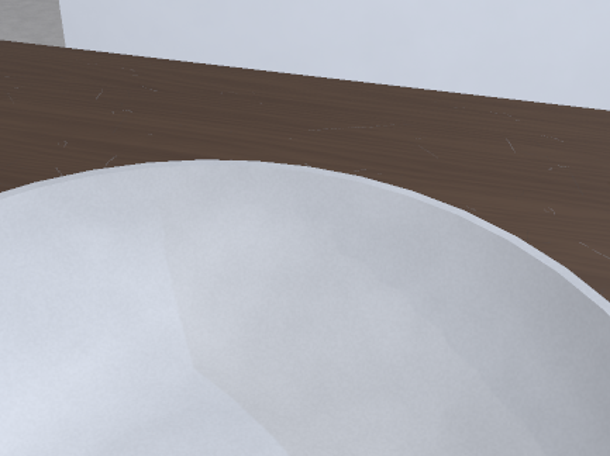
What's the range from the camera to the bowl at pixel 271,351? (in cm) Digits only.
16.6
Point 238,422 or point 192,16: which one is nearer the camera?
point 238,422
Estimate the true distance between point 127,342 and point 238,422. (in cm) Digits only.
3.6
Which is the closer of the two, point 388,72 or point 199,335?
point 199,335
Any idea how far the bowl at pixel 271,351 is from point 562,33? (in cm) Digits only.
46.2
